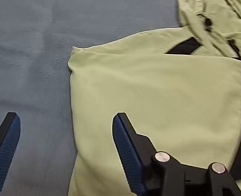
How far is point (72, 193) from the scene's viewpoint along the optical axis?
17.5cm

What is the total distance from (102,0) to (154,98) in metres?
0.226

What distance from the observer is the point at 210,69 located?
0.982 ft

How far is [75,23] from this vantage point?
318 mm

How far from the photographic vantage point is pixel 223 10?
372 millimetres

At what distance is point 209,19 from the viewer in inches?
13.20

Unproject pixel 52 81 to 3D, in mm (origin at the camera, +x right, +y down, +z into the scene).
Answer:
(-91, -22, 258)

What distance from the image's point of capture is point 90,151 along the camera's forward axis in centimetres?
20.1

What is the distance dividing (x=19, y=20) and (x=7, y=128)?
0.295 metres

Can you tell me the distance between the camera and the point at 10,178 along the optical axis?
0.181 metres

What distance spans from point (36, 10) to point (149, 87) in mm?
250

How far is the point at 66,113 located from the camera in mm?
235

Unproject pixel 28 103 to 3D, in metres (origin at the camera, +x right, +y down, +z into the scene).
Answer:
(-0.114, 0.009, 0.234)

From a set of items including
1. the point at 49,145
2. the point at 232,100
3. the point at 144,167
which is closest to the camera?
the point at 144,167

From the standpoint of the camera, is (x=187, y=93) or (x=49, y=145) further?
(x=187, y=93)

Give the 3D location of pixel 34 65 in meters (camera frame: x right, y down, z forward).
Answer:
(-0.123, -0.047, 0.267)

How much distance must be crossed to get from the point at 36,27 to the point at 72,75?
12.9cm

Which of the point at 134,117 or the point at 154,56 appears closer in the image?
the point at 134,117

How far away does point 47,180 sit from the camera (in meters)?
0.190

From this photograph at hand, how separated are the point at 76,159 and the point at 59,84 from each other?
11.0 cm

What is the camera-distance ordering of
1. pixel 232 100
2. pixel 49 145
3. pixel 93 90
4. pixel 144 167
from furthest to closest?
1. pixel 232 100
2. pixel 93 90
3. pixel 49 145
4. pixel 144 167

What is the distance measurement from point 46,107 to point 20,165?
8.1 cm

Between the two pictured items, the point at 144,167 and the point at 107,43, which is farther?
the point at 107,43
